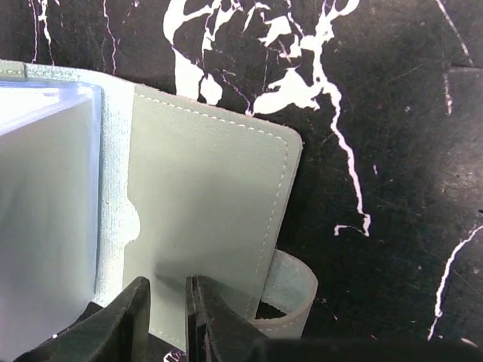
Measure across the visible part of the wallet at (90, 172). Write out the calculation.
True size ≈ 10.1 cm
Opposite edges: (76, 318), (100, 73)
Apparent size = √((100 − 76)² + (318 − 73)²) = 246 px
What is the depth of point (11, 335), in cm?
13.9
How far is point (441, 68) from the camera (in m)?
0.093
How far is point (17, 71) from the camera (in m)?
0.126
